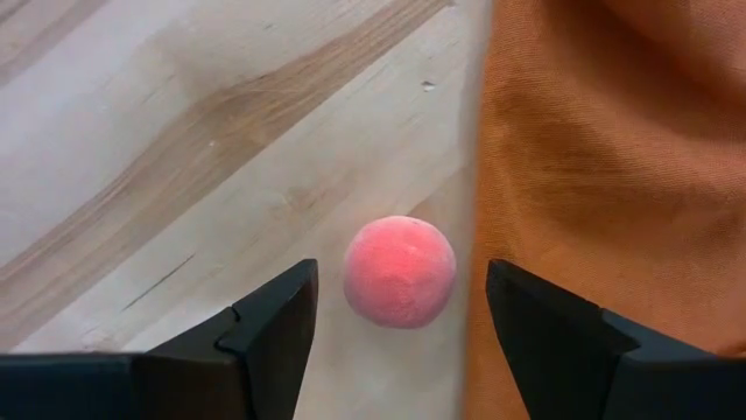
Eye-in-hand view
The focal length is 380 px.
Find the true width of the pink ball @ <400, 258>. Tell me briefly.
Probably around 0.03 metres.
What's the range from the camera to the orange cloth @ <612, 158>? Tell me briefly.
Around 0.11 metres.
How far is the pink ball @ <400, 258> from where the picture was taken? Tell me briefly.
It's roughly 0.10 metres from the lens.
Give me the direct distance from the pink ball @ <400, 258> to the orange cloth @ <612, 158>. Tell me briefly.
approx 0.07 metres
